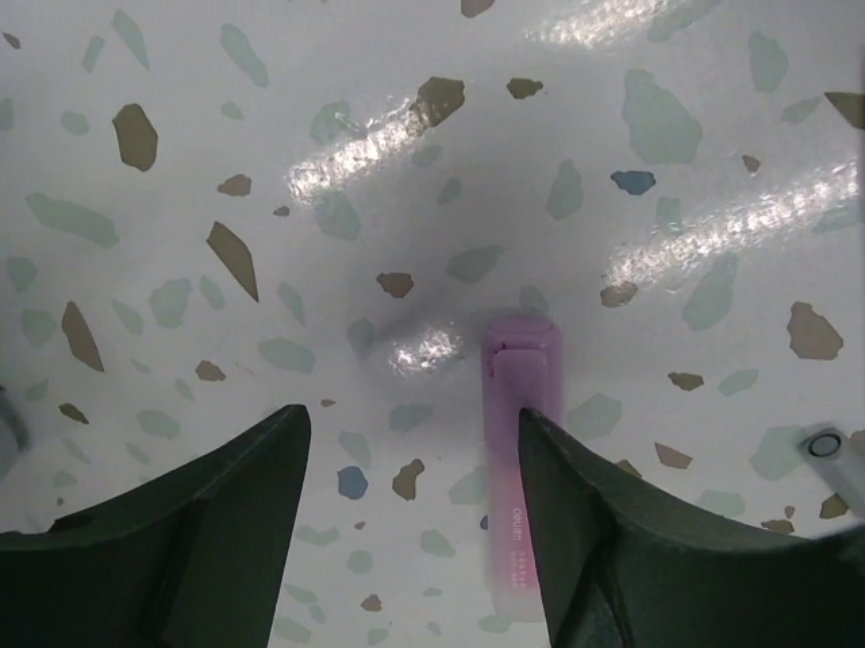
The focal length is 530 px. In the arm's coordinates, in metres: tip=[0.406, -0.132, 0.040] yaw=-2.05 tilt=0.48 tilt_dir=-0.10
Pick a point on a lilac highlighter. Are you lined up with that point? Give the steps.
Lilac highlighter: at (521, 350)
Spot straight below the gripper: (430, 371)
Gap right in the picture ≈ 0.028 m
Gap up in the picture ≈ 0.017 m
Picture right, in the arm's axes = (cos(yaw), sin(yaw)) = (cos(-2.05), sin(-2.05)) = (-0.461, -0.887)
Picture up, in the arm's axes = (-sin(yaw), cos(yaw)) = (0.887, -0.461)
Move = gap right × picture right + gap up × picture up = 0.028 × (-0.461, -0.887) + 0.017 × (0.887, -0.461) = (0.002, -0.033) m
Target = tip + move = (0.406, -0.132) + (0.002, -0.033) = (0.408, -0.165) m
Length of the move = √(0.002² + (-0.033)²) = 0.033 m
Lined up (within 0.02 m)? 0.033 ≥ 0.02, so no
